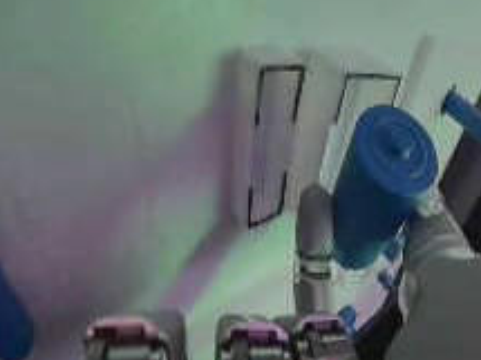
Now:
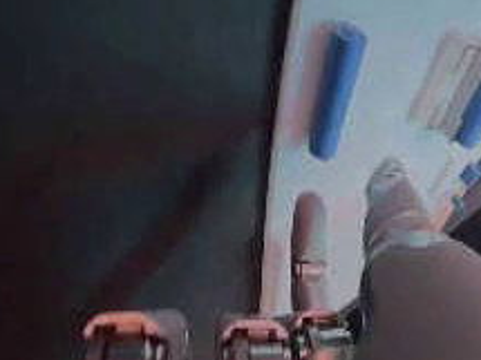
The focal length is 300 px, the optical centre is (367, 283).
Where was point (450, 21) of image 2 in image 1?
[228, 33]
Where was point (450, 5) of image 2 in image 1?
[211, 4]
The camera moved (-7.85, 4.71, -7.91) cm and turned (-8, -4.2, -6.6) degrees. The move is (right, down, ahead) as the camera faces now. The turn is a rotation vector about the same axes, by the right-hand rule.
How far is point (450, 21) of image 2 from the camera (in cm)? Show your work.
Same point in image 1: (228, 33)
Lens distortion: too large to triangulate
Estimated depth ≈ 14.7 cm
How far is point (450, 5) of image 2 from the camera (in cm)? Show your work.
Same point in image 1: (211, 4)
Lens distortion: too large to triangulate
Estimated depth ≈ 13.7 cm
